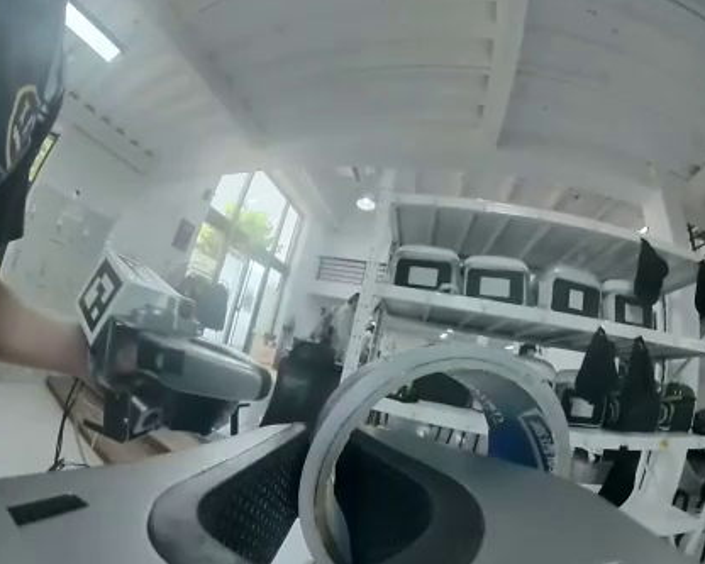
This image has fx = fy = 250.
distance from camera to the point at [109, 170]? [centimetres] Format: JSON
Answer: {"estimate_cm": 207.4}
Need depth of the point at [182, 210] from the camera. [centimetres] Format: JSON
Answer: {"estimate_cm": 324.7}
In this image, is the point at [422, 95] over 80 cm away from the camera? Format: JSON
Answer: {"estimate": true}
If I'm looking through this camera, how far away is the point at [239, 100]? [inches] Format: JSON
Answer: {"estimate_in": 67.1}
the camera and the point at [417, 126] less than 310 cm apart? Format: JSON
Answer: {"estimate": true}
